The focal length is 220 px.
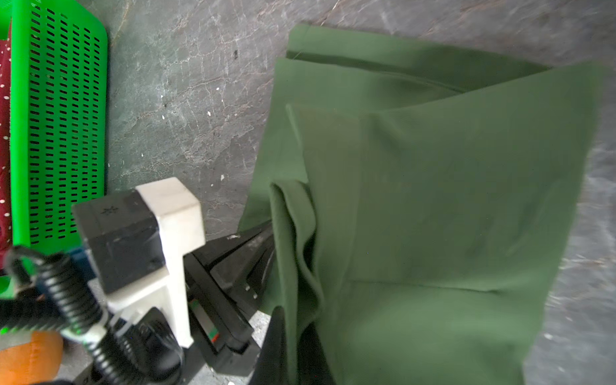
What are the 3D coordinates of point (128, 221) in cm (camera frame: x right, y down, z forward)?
(-7.7, 1.2, 9.1)

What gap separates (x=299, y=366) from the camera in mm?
64

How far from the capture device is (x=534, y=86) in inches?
5.89

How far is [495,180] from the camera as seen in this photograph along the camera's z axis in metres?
0.151

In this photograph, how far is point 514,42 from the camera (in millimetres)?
156

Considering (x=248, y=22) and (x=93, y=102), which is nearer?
(x=248, y=22)

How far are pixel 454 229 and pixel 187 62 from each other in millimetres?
301

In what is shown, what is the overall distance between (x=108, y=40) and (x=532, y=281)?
50.3 centimetres

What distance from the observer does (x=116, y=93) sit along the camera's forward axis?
0.285m

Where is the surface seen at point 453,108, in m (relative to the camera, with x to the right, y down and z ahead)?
(0.101, -0.055, 0.162)

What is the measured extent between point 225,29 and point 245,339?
268 millimetres

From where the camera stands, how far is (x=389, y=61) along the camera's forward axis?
180mm

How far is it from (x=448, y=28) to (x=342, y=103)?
8.6 cm

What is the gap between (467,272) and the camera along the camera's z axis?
157 mm

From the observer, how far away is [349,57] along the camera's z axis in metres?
0.190

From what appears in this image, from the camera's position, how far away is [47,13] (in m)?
0.213

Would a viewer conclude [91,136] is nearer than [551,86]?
No

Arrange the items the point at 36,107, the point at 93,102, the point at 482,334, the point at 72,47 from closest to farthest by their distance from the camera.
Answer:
the point at 482,334 → the point at 36,107 → the point at 72,47 → the point at 93,102

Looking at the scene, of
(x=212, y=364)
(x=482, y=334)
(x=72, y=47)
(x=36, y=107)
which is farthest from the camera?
(x=72, y=47)

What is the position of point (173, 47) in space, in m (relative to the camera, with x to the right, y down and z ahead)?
(-0.160, -0.160, 0.252)

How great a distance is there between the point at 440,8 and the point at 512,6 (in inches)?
1.65

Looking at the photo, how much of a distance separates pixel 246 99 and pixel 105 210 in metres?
0.165

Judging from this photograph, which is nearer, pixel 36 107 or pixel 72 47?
pixel 36 107
